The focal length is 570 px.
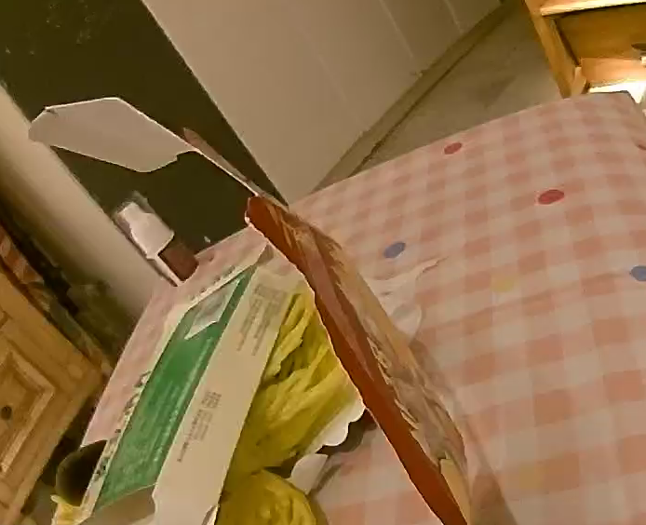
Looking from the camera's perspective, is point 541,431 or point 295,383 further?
point 295,383

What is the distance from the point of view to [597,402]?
0.190m

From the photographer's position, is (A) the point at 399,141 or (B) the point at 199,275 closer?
(B) the point at 199,275

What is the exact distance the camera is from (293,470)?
23.3 centimetres

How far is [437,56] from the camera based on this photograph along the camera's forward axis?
1.970 meters

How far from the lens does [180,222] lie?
4.221 ft

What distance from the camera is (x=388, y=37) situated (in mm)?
1789

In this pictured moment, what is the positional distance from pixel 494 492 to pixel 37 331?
1241mm

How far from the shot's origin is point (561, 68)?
1265mm

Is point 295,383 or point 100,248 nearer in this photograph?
point 295,383

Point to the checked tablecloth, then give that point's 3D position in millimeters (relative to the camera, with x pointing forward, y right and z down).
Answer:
[610,370], at (197, 110, 39)

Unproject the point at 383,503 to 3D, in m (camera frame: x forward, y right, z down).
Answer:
(0.212, 0.022, 0.094)

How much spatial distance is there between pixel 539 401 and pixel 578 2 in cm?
121.5

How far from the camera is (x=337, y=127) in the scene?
163.3cm

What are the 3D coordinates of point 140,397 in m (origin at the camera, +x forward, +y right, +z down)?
(0.261, -0.090, 0.059)

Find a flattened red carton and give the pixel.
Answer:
(368,343)

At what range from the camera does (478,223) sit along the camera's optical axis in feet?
1.069

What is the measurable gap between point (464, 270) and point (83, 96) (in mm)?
1080

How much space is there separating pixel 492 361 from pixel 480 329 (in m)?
0.023
